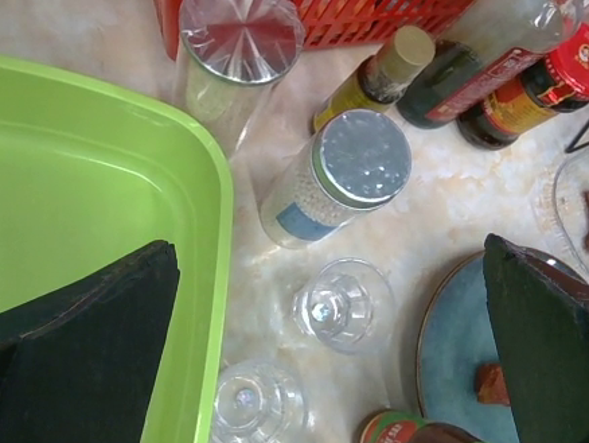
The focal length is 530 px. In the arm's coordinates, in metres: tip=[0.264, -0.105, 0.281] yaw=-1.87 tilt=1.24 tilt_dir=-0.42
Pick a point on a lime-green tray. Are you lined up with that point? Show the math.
Lime-green tray: at (31, 173)
Spot straight below the gripper: (228, 314)
Offset right in the image ~ -0.135 m
Offset up in the image ~ 0.100 m
Image right, in the arm's axes = (cos(yaw), sin(yaw)) = (cos(-1.87), sin(-1.87)) = (-0.295, -0.956)
Image up, in the arm's axes = (-sin(yaw), cos(yaw)) = (0.956, -0.295)
Move = offset right * image right + offset up * image up = -0.135 * (-0.295, -0.956) + 0.100 * (0.956, -0.295) = (0.135, 0.100) m
Target = tip + move = (0.264, -0.105) + (0.135, 0.100) = (0.399, -0.005) m
Distance to move = sqrt(0.135**2 + 0.100**2) = 0.168 m
Lined up (within 0.02 m)? 0.168 >= 0.02, so no
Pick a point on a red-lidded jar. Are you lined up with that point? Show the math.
Red-lidded jar: at (576, 74)
Spot straight below the gripper: (228, 314)
Offset right in the image ~ 0.237 m
Offset up in the image ~ 0.177 m
Image right, in the arm's axes = (cos(yaw), sin(yaw)) = (cos(-1.87), sin(-1.87)) = (-0.295, -0.956)
Image up, in the arm's axes = (-sin(yaw), cos(yaw)) = (0.956, -0.295)
Move = offset right * image right + offset up * image up = 0.237 * (-0.295, -0.956) + 0.177 * (0.956, -0.295) = (0.099, -0.279) m
Target = tip + move = (0.264, -0.105) + (0.099, -0.279) = (0.363, -0.384) m
Distance to move = sqrt(0.099**2 + (-0.279)**2) = 0.296 m
Lined up (within 0.02 m)? 0.296 >= 0.02, so no
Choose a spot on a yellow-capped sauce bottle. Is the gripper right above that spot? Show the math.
Yellow-capped sauce bottle: at (385, 76)
Spot straight below the gripper: (228, 314)
Offset right in the image ~ 0.083 m
Offset up in the image ~ 0.149 m
Image right, in the arm's axes = (cos(yaw), sin(yaw)) = (cos(-1.87), sin(-1.87)) = (-0.295, -0.956)
Image up, in the arm's axes = (-sin(yaw), cos(yaw)) = (0.956, -0.295)
Move = offset right * image right + offset up * image up = 0.083 * (-0.295, -0.956) + 0.149 * (0.956, -0.295) = (0.118, -0.123) m
Target = tip + move = (0.264, -0.105) + (0.118, -0.123) = (0.382, -0.228) m
Distance to move = sqrt(0.118**2 + (-0.123)**2) = 0.170 m
Lined up (within 0.02 m)? 0.170 >= 0.02, so no
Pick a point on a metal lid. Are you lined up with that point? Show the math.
Metal lid: at (241, 27)
Spot straight below the gripper: (228, 314)
Offset right in the image ~ -0.015 m, ignoring height (the point only appears right of the landing spot because of the viewpoint)
Offset up in the image ~ 0.145 m
Image right, in the arm's axes = (cos(yaw), sin(yaw)) = (cos(-1.87), sin(-1.87)) = (-0.295, -0.956)
Image up, in the arm's axes = (-sin(yaw), cos(yaw)) = (0.956, -0.295)
Move = offset right * image right + offset up * image up = -0.015 * (-0.295, -0.956) + 0.145 * (0.956, -0.295) = (0.143, -0.028) m
Target = tip + move = (0.264, -0.105) + (0.143, -0.028) = (0.407, -0.133) m
Distance to move = sqrt(0.143**2 + (-0.028)**2) = 0.146 m
Lined up (within 0.02 m)? 0.146 >= 0.02, so no
